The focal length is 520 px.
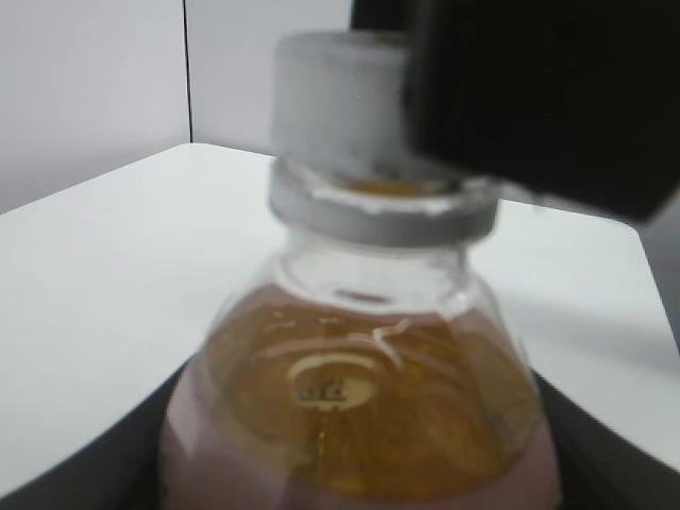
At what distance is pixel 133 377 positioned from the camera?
0.318 m

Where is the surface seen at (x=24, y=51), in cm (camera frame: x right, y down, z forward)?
(-31.4, -18.6, 52.5)

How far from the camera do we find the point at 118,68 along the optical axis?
2.078ft

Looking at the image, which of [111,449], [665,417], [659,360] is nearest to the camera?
[111,449]

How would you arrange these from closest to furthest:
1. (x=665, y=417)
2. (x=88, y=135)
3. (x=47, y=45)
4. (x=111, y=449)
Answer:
1. (x=111, y=449)
2. (x=665, y=417)
3. (x=47, y=45)
4. (x=88, y=135)

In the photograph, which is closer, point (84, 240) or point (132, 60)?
point (84, 240)

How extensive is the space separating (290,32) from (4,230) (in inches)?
15.48

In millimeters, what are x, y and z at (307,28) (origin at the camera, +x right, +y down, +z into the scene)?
(-40, -260, 652)

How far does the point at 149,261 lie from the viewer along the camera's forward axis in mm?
443

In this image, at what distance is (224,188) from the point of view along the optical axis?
60.6 centimetres

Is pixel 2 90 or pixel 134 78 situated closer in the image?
pixel 2 90

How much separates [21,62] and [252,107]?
0.277m

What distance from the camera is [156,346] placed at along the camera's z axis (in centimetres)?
34.5

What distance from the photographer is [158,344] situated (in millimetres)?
348

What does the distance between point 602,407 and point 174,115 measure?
0.628 meters

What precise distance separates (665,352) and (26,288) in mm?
474

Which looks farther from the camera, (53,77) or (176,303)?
(53,77)

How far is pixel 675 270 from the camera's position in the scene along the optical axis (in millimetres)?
613

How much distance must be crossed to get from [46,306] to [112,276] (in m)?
0.053

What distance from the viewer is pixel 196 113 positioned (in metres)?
0.752

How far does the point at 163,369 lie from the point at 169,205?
10.26 inches

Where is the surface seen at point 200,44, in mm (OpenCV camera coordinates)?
(-187, -260, 707)

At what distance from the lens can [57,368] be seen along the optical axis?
0.321 meters
